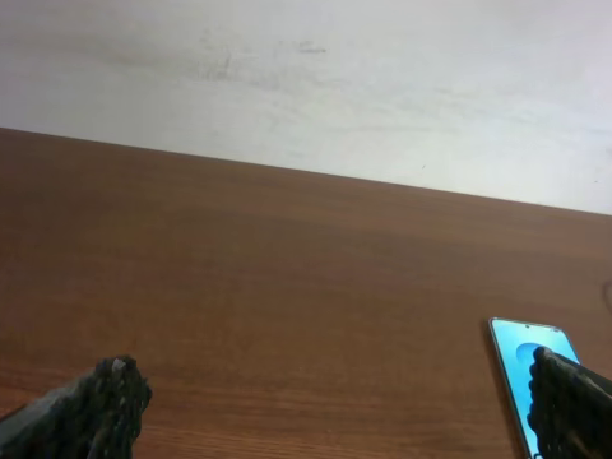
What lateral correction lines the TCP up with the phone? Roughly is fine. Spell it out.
Sixteen centimetres to the right.
